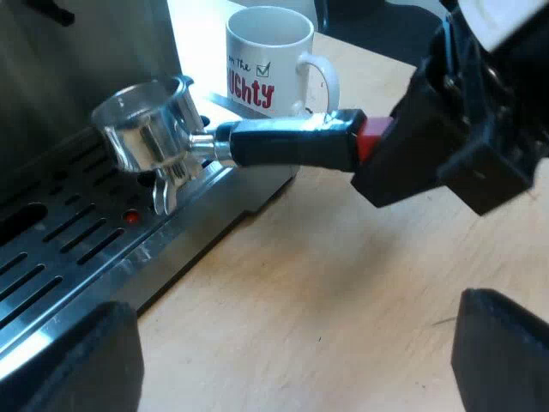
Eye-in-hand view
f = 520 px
camera range to point column 315, row 341:
35.6 cm
Distance (the holder at column 283, row 142, the drip grate at column 77, row 232):
15.4 cm
nearer of the holder at column 283, row 142 and the drip grate at column 77, row 232:
the holder
point column 67, row 137 distance to camera:
39.7 cm
nearest to cam (point column 159, row 128|point column 232, row 281):
point column 159, row 128
viewer distance to point column 244, row 65:
46.7 cm
